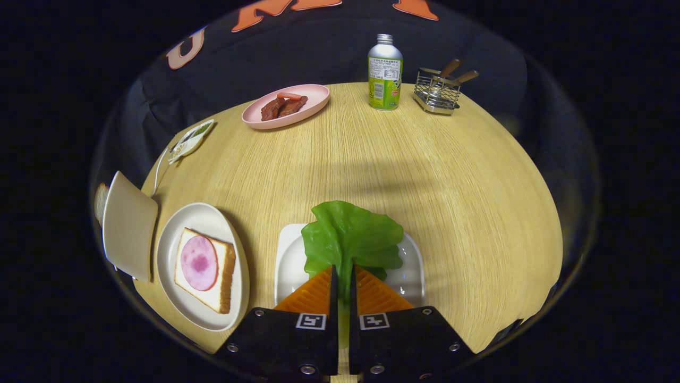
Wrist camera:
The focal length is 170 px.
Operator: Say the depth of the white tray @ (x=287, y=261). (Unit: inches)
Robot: 6.3 in
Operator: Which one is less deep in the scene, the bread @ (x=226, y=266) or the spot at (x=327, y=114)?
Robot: the bread @ (x=226, y=266)
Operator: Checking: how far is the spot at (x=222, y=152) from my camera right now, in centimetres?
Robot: 28.1 cm
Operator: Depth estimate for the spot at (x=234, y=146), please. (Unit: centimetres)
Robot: 28.3 cm
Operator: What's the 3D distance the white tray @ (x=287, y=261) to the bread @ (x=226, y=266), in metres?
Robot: 0.068 m
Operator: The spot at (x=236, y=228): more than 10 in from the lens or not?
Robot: no
